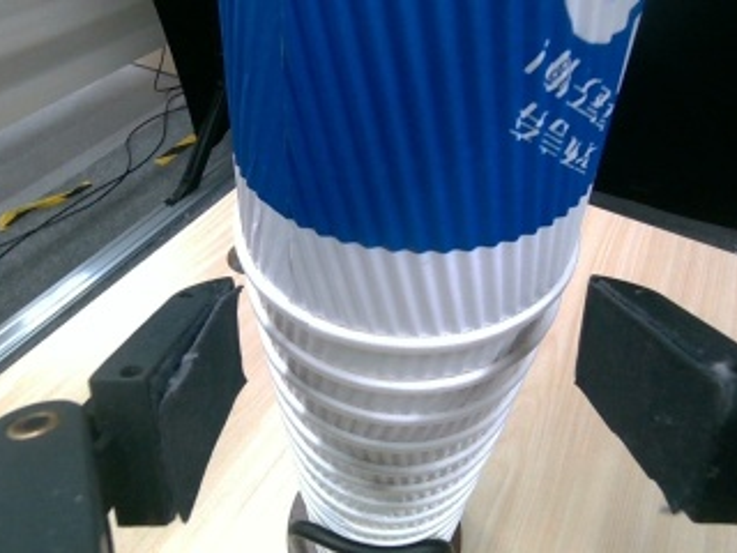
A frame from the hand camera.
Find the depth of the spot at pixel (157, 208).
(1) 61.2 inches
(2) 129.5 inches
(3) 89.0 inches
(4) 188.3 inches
1

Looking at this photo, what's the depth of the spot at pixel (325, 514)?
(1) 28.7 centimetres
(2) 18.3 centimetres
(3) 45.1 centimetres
2

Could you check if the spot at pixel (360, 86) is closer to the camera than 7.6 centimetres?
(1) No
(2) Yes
2

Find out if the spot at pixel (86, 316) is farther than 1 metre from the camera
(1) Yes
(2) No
2

